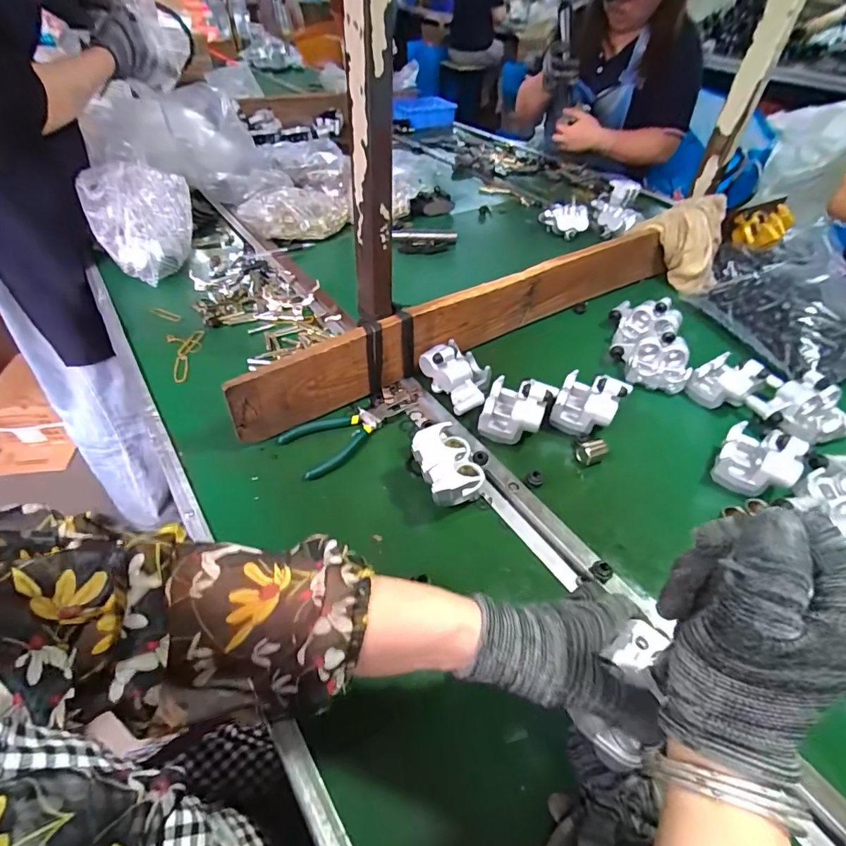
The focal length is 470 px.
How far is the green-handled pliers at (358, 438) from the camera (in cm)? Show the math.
Edge pixels: (277, 442), (402, 406)
Real span across the line of sight ≈ 15.1 cm
Span in pixels = √((402 - 277)² + (442 - 406)²) = 130 px
Distance from the camera = focal length · real span / span in pixels = 470 · 15.1 / 130 = 54.6 cm
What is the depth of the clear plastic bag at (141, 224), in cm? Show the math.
Edge pixels: (139, 163), (139, 280)
Real span across the line of sight ≈ 19.1 cm
Span in pixels = 280 - 163 = 117 px
Distance from the camera = focal length · real span / span in pixels = 470 · 19.1 / 117 = 76.7 cm
